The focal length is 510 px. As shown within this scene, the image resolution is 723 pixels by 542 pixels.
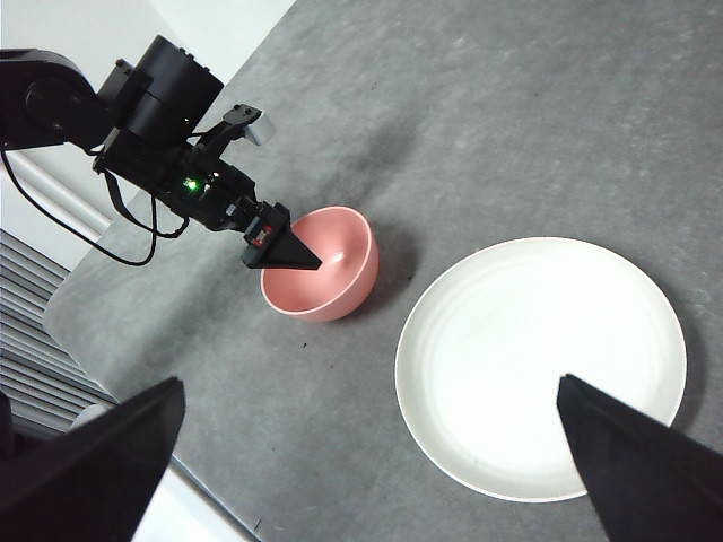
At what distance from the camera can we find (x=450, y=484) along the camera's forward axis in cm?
36.6

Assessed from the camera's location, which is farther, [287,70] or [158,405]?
[287,70]

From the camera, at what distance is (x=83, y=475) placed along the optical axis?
0.283 ft

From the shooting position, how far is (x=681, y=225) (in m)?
0.39

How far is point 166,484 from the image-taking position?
484mm

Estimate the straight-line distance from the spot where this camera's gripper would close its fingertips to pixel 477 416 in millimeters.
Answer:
280

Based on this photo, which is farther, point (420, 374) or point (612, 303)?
point (420, 374)

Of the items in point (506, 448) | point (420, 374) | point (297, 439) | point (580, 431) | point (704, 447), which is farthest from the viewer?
point (297, 439)

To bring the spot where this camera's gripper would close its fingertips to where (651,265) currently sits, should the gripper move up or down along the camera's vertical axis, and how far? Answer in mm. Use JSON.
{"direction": "up", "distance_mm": 32}

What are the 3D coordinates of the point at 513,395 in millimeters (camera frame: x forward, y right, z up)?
(376, 105, -93)

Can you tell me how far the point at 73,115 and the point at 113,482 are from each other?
0.34 m

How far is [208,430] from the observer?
0.49m

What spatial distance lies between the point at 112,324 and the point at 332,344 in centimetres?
35.0

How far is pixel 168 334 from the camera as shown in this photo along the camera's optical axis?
1.974 ft

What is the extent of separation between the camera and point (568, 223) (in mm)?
438

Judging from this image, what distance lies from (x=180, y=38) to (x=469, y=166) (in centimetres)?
118.1

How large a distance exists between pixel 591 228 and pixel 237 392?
36.0cm

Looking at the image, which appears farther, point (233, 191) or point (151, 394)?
point (233, 191)

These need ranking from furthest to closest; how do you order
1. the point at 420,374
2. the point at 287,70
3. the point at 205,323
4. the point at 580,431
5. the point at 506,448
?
the point at 287,70 → the point at 205,323 → the point at 420,374 → the point at 506,448 → the point at 580,431

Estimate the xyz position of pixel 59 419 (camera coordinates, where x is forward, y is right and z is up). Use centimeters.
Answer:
(151.4, -92.1, -44.5)

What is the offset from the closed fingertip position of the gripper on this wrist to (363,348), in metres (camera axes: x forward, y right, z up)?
(0.340, -0.008, -0.042)

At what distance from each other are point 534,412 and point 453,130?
0.33m

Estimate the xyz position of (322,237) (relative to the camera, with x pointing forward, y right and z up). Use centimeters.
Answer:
(52.0, -4.9, 3.3)

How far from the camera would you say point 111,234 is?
79.5cm

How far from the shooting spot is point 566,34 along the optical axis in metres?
0.57

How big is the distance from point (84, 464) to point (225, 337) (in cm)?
48.4

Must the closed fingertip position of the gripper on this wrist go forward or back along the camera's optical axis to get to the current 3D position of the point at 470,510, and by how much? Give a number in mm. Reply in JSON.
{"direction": "forward", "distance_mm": 229}
